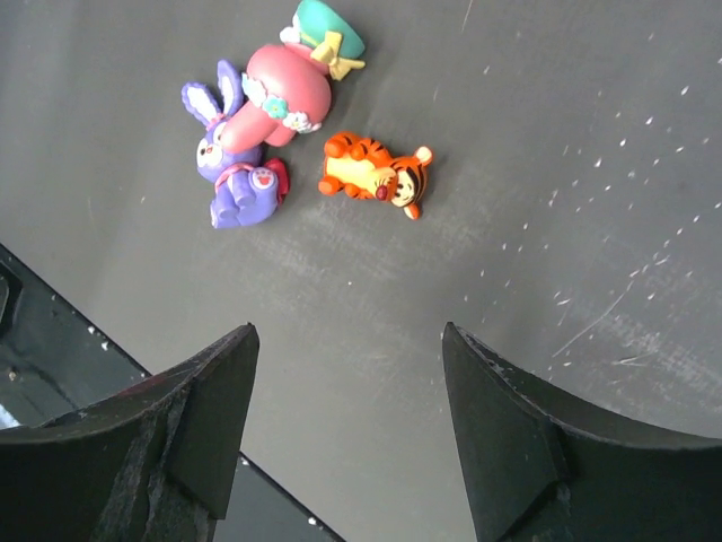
the surface at <209, 446> range from camera	98 mm
the surface at <592, 106> depth	183 mm
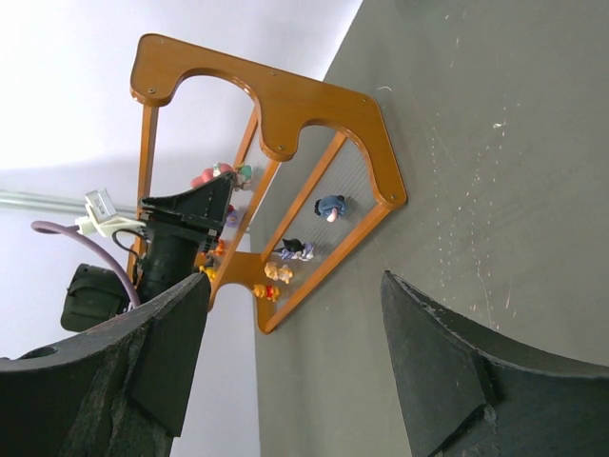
the surface at <90, 83> range from camera	712 mm
the surface at <596, 307> depth	241 mm
